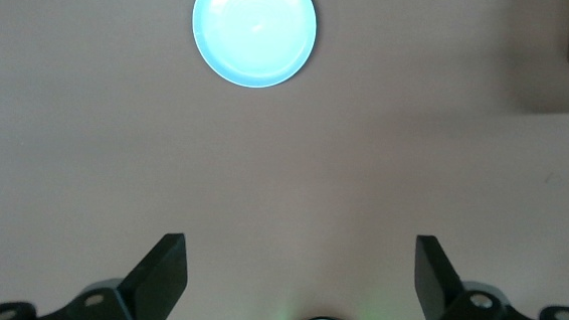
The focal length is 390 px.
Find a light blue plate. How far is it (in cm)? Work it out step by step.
Position in the image: (253, 14)
Endpoints: (193, 23), (315, 23)
Size in pixels = 315 - 193 = 122 px
Real size ≈ 18.1 cm
Distance from the camera = focal length × real size / size in pixels = 390 × 18.1 / 122 = 57.9 cm
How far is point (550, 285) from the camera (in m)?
0.670
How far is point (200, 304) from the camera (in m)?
0.719
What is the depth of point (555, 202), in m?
0.632
